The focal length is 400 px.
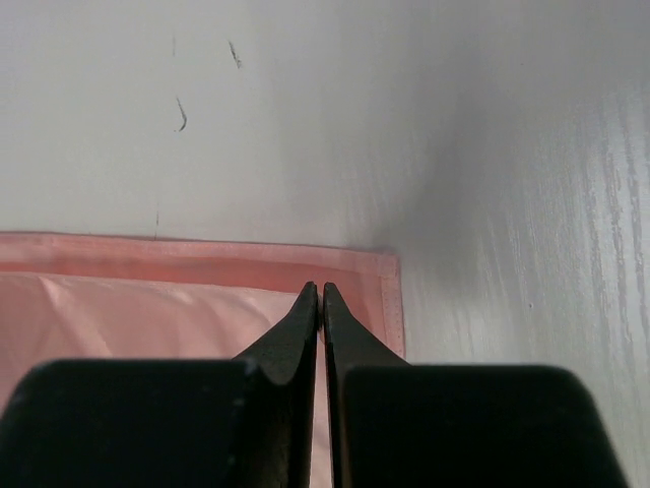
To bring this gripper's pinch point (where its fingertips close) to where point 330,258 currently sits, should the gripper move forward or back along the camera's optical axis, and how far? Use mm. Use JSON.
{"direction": "forward", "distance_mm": 26}

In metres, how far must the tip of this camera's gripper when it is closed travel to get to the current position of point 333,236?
0.032

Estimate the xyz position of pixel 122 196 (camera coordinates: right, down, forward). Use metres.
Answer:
(-0.116, -0.027, 0.225)

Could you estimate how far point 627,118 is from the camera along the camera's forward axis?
118 mm

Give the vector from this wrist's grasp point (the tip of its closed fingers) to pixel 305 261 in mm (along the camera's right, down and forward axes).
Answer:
(-7, -10, 32)

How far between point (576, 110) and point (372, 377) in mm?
128

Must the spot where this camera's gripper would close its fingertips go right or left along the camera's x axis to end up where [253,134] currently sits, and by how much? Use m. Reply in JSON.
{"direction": "left", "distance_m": 0.030}

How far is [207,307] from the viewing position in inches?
8.62

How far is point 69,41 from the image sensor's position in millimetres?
209

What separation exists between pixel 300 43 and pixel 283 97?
2.1cm

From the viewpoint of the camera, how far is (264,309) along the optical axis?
201mm

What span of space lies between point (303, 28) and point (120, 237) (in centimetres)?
16.1

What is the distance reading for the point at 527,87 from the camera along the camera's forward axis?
0.416ft

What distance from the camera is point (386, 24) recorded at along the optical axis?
14.0 cm

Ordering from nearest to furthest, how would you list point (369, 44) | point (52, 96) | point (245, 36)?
point (369, 44)
point (245, 36)
point (52, 96)

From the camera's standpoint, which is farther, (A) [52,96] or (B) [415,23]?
(A) [52,96]

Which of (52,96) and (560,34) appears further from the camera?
(52,96)

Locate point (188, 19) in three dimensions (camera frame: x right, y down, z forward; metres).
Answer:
(-0.061, -0.099, 0.174)

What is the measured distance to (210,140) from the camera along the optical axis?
0.187 meters

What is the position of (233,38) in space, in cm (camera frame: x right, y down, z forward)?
(-4.0, -8.7, 16.7)

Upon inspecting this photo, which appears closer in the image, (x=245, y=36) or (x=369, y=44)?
(x=369, y=44)

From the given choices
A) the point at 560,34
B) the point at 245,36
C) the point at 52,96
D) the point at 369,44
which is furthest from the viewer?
the point at 52,96

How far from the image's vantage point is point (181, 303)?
0.746 feet

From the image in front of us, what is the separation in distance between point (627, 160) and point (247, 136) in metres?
0.142

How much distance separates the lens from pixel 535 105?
127mm

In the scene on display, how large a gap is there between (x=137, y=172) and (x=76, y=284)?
0.109 m

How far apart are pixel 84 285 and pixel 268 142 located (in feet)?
0.588
